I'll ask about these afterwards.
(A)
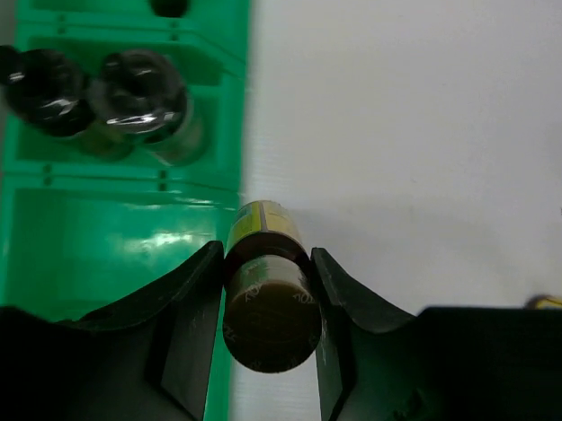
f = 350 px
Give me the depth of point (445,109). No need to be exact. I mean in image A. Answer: ~37 cm
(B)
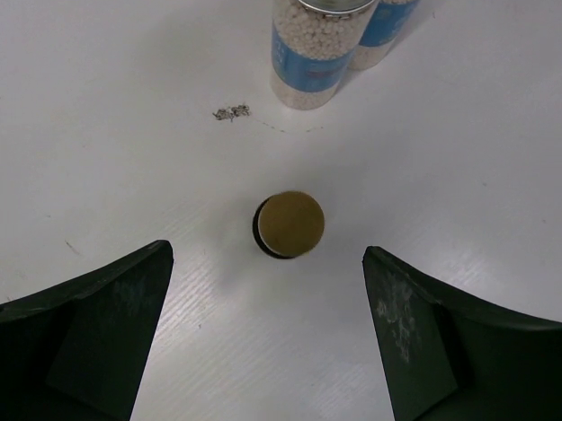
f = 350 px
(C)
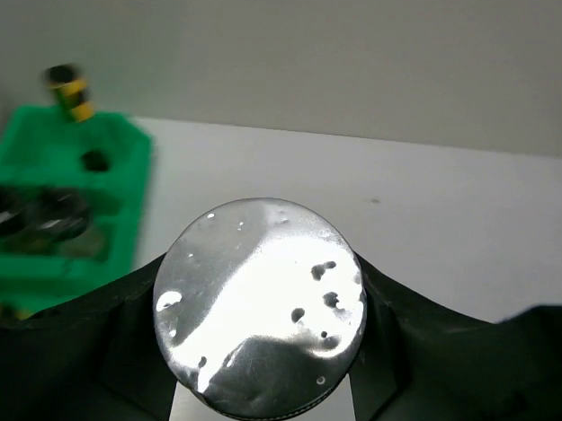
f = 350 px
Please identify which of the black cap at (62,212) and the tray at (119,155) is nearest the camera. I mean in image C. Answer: The black cap
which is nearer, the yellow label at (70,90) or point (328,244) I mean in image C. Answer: Point (328,244)
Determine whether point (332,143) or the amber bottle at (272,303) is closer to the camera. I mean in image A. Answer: The amber bottle at (272,303)
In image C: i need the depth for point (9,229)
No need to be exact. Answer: ~38 cm
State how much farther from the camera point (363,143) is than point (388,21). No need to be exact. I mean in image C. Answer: ~20 cm
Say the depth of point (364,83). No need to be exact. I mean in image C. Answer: ~58 cm
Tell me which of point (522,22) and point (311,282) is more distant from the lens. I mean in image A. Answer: Point (522,22)
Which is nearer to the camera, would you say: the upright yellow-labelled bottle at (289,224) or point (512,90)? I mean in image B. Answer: The upright yellow-labelled bottle at (289,224)
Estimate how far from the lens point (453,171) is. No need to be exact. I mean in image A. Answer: ~36 cm
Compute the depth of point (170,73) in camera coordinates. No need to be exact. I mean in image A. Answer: ~24 cm
